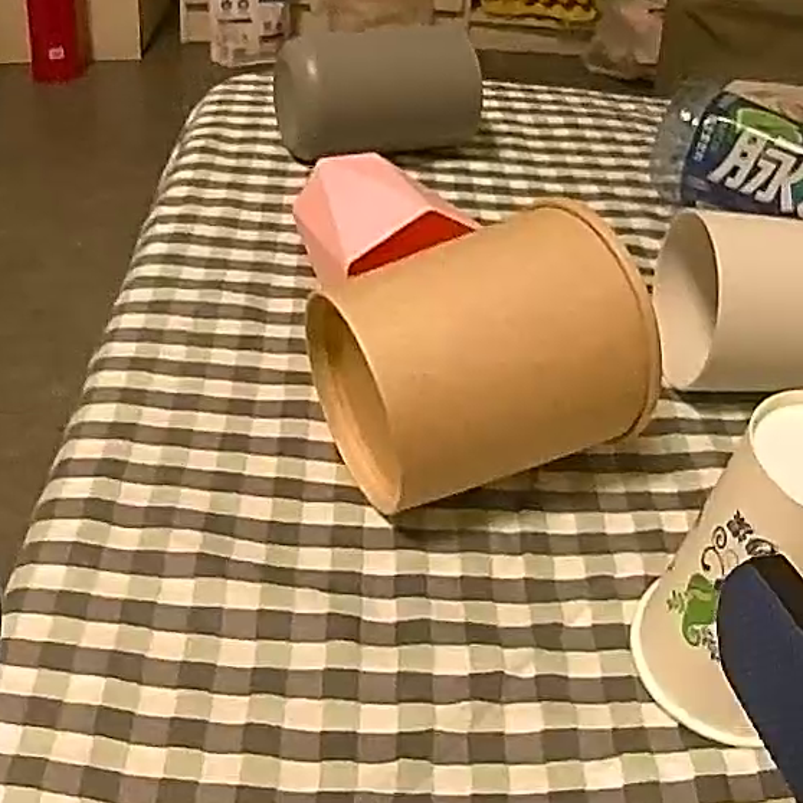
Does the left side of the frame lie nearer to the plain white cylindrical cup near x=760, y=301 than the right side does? no
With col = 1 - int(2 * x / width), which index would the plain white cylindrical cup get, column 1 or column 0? column 0
